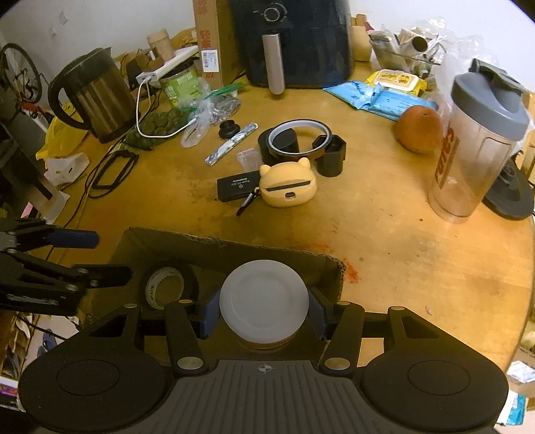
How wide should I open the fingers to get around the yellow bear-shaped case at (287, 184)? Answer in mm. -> About 69 mm.
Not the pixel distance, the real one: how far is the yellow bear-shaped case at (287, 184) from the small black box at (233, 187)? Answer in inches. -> 3.3 in or so.
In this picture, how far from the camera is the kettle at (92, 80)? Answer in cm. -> It's 43.9 cm away.
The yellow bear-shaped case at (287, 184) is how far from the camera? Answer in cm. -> Depth: 29.0 cm.
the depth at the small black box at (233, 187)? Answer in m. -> Depth: 0.337 m.
